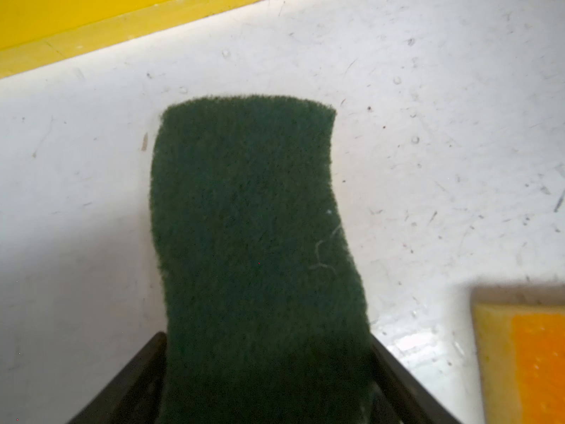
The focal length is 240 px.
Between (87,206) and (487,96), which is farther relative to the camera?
(487,96)

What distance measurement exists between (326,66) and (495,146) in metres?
0.085

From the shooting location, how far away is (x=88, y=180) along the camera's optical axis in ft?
0.327

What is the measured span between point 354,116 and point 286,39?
0.049 metres

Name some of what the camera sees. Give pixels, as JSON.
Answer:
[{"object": "wavy dark-green-on-yellow sponge", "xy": [254, 239]}]

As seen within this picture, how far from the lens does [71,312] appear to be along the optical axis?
3.66 inches

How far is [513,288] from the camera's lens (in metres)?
0.110

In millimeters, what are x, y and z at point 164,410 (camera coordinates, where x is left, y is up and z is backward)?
(39, -60, -76)

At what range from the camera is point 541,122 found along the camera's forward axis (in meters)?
0.121

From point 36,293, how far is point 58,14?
116 mm

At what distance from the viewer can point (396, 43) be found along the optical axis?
121 mm

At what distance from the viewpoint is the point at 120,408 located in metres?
0.061

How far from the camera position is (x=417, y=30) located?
123 mm

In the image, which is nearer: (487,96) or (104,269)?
(104,269)

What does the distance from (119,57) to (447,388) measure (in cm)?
19.8

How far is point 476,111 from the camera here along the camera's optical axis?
0.119 metres

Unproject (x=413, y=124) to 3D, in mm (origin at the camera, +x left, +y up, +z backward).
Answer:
(-60, 38, -116)
